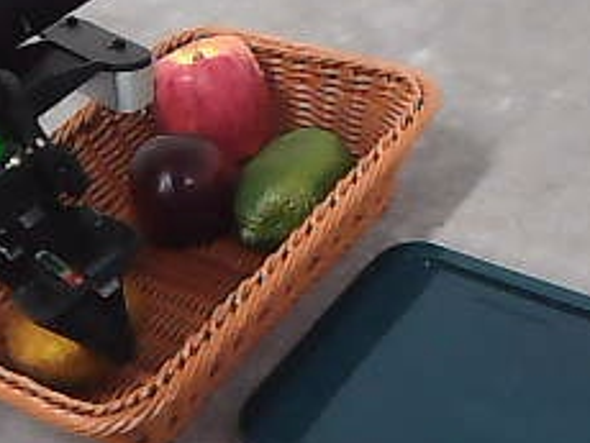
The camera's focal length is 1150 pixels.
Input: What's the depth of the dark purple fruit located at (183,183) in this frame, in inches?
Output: approx. 24.1 inches
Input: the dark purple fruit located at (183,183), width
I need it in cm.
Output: approx. 5.5 centimetres
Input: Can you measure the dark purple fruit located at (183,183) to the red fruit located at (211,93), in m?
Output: approx. 0.064 metres
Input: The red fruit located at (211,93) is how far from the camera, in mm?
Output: approx. 642 millimetres
